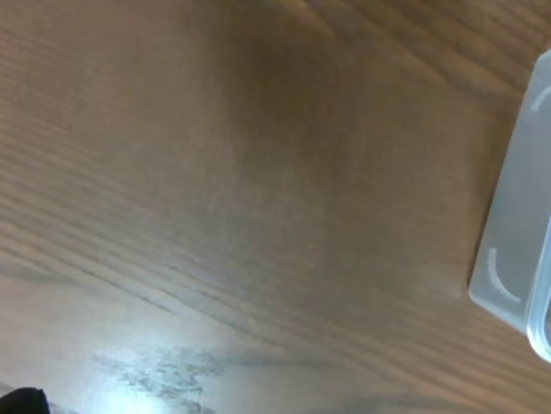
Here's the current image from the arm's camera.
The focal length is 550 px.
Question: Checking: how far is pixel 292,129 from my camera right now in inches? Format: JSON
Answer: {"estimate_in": 12.3}

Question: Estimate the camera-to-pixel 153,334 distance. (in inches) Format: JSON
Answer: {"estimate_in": 12.1}

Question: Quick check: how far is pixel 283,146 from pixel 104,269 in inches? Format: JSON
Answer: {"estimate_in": 4.6}

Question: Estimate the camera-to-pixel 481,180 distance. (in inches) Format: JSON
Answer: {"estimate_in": 12.7}

